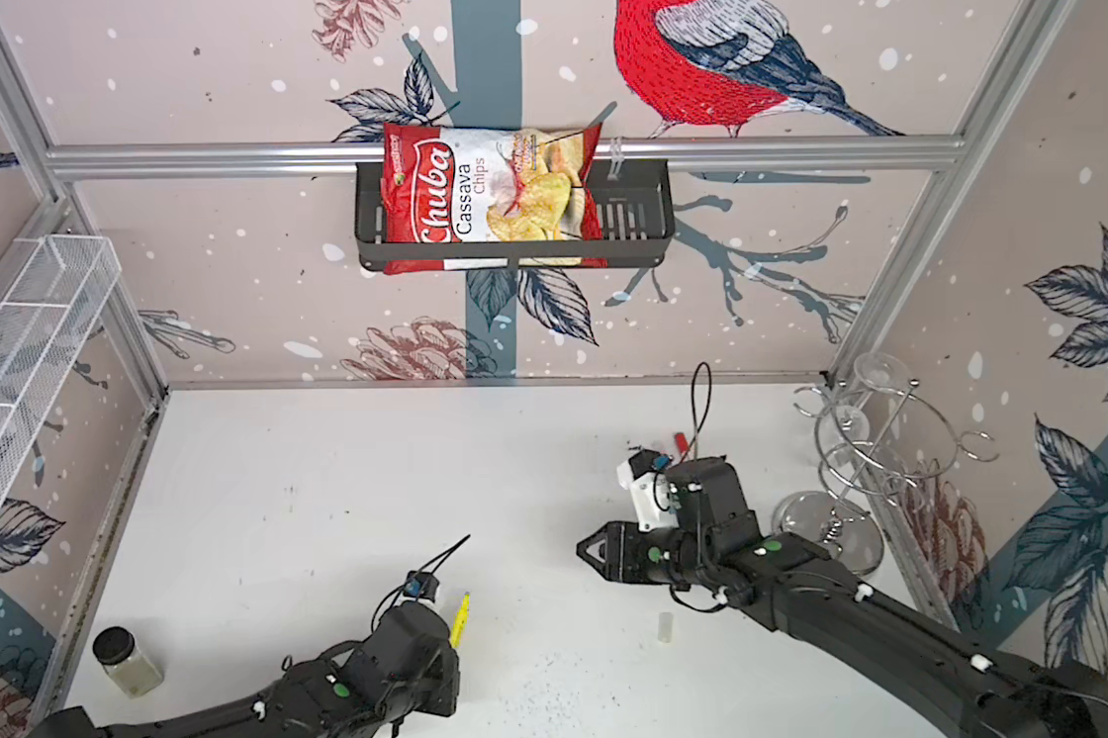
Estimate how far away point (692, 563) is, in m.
0.711
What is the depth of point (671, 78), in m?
0.904
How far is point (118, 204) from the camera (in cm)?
101.5
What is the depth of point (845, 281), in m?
1.123
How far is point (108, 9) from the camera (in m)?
0.831
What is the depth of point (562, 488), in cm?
110.0
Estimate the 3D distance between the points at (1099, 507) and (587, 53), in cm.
76.1
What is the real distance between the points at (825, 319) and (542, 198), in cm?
58.9
